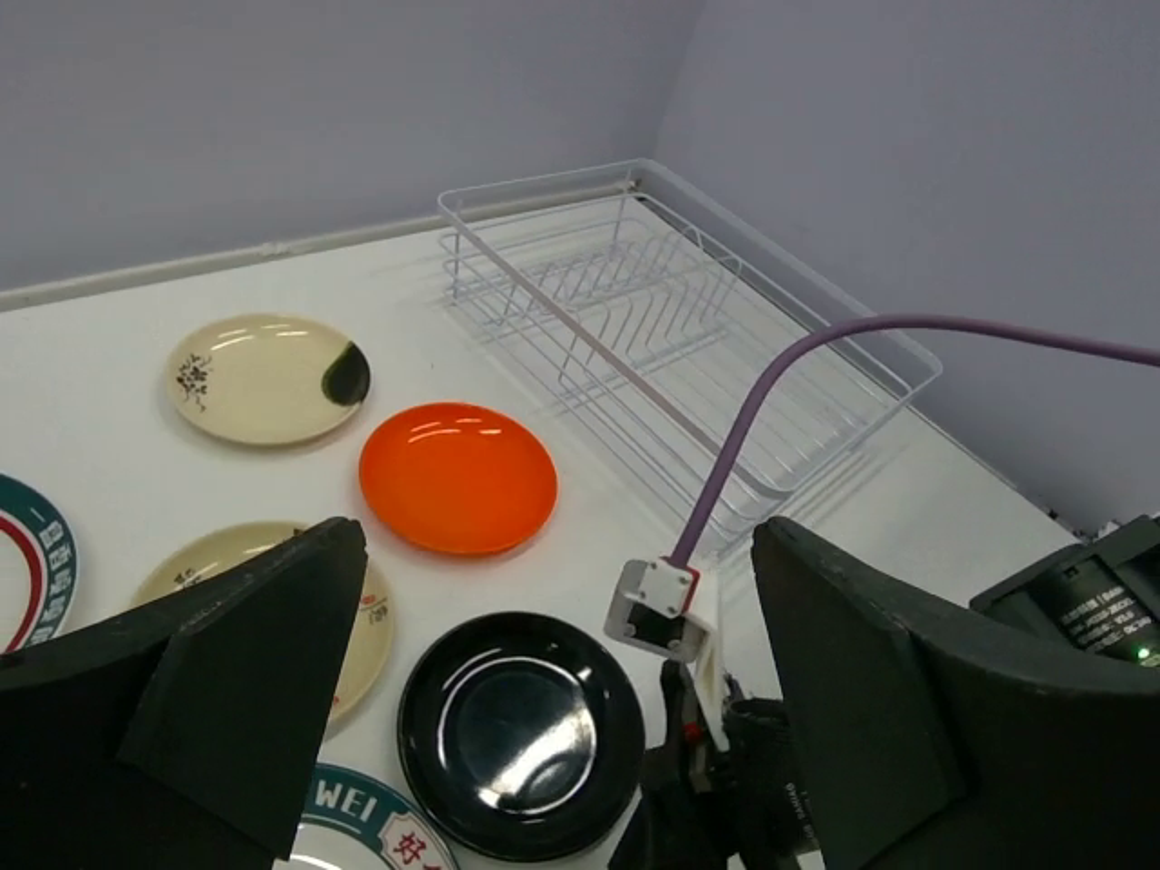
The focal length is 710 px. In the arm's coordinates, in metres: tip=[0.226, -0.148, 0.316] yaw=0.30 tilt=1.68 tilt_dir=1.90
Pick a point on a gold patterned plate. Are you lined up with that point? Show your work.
Gold patterned plate: at (236, 544)
Spot straight below the gripper: below the picture
Offset right in the picture ≈ -0.145 m
Offset up in the picture ≈ 0.183 m
Picture right, in the arm's axes = (cos(yaw), sin(yaw)) = (cos(0.30), sin(0.30)) = (0.955, 0.296)
Picture up, in the arm's axes = (-sin(yaw), cos(yaw)) = (-0.296, 0.955)
Move = offset right × picture right + offset up × picture up = -0.145 × (0.955, 0.296) + 0.183 × (-0.296, 0.955) = (-0.193, 0.132) m
Target = tip + move = (0.226, -0.148) + (-0.193, 0.132) = (0.033, -0.016) m
Distance to move = √((-0.193)² + 0.132²) = 0.234 m
Lined up (within 0.02 m)? 0.234 ≥ 0.02, so no
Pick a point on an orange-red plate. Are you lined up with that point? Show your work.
Orange-red plate: at (454, 475)
Spot straight below the gripper: below the picture
Offset right in the picture ≈ -0.016 m
Offset up in the picture ≈ 0.279 m
Picture right, in the arm's axes = (cos(yaw), sin(yaw)) = (cos(0.30), sin(0.30)) = (0.955, 0.296)
Picture up, in the arm's axes = (-sin(yaw), cos(yaw)) = (-0.296, 0.955)
Move = offset right × picture right + offset up × picture up = -0.016 × (0.955, 0.296) + 0.279 × (-0.296, 0.955) = (-0.098, 0.262) m
Target = tip + move = (0.226, -0.148) + (-0.098, 0.262) = (0.128, 0.114) m
Distance to move = √((-0.098)² + 0.262²) = 0.280 m
Lined up (within 0.02 m)? 0.280 ≥ 0.02, so no
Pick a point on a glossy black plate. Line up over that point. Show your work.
Glossy black plate: at (521, 725)
Spot straight below the gripper: below the picture
Offset right in the picture ≈ 0.048 m
Offset up in the picture ≈ 0.091 m
Picture right, in the arm's axes = (cos(yaw), sin(yaw)) = (cos(0.30), sin(0.30)) = (0.955, 0.296)
Picture up, in the arm's axes = (-sin(yaw), cos(yaw)) = (-0.296, 0.955)
Move = offset right × picture right + offset up × picture up = 0.048 × (0.955, 0.296) + 0.091 × (-0.296, 0.955) = (0.019, 0.101) m
Target = tip + move = (0.226, -0.148) + (0.019, 0.101) = (0.245, -0.047) m
Distance to move = √(0.019² + 0.101²) = 0.103 m
Already lined up (within 0.02 m)? 0.103 ≥ 0.02, so no
